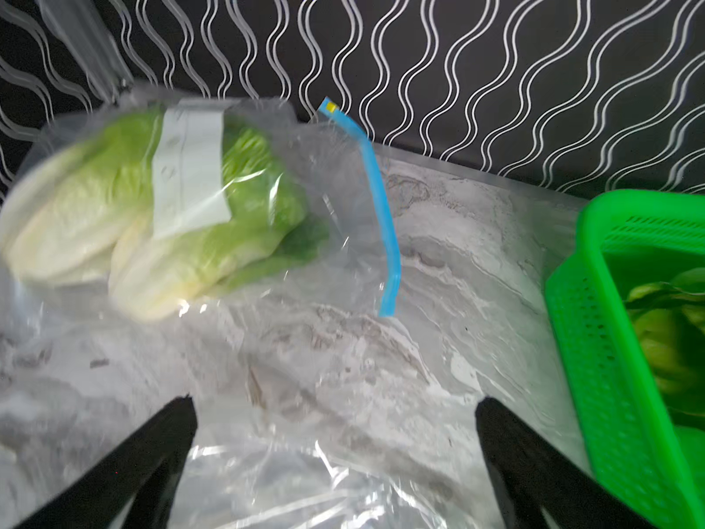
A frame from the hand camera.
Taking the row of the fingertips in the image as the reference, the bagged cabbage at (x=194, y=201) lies above it.
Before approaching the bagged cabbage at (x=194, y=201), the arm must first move 11 cm left and 2 cm up.
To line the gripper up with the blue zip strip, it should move 1 cm left and 7 cm up.
